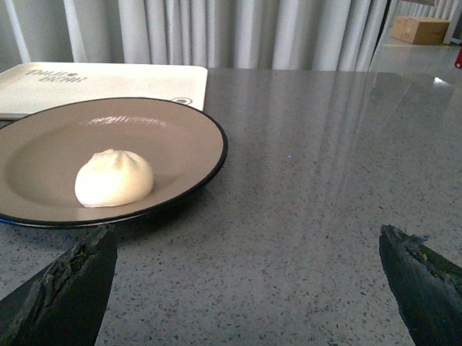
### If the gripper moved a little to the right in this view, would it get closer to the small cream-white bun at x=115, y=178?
no

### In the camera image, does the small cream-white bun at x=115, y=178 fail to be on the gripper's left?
no

